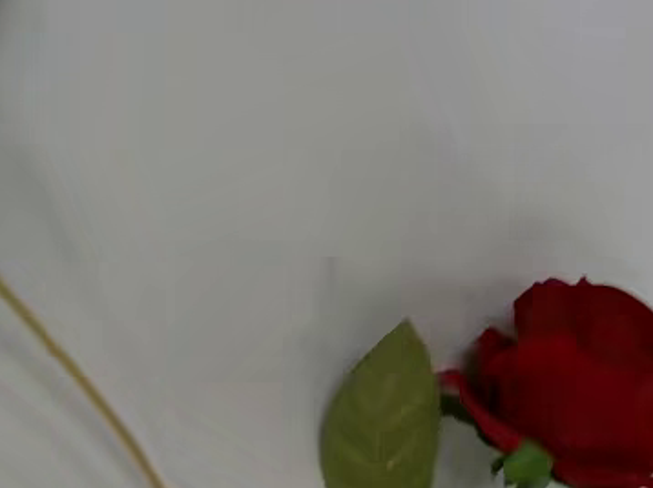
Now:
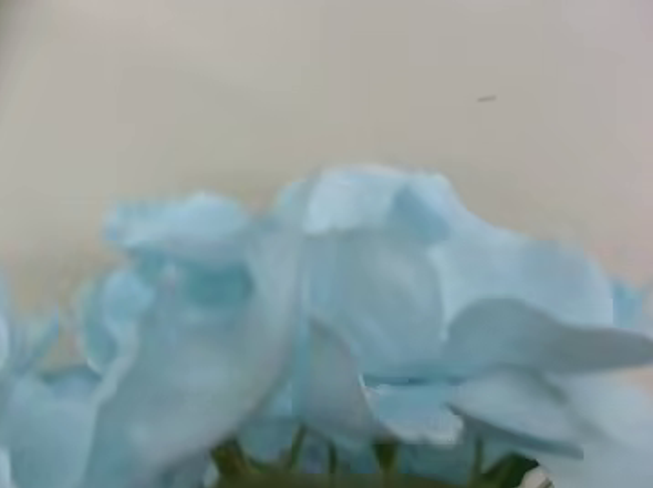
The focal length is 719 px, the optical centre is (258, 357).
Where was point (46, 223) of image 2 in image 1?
out of view
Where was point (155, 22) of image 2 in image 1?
out of view
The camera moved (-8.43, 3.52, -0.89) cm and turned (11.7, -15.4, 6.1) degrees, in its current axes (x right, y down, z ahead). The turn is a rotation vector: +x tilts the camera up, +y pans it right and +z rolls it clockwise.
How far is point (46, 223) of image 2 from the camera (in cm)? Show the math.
Same point in image 1: out of view, so can't triangulate
Depth by eye: about 19.3 cm
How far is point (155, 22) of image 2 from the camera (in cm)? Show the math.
Same point in image 1: out of view, so can't triangulate
Depth by eye: about 20.9 cm
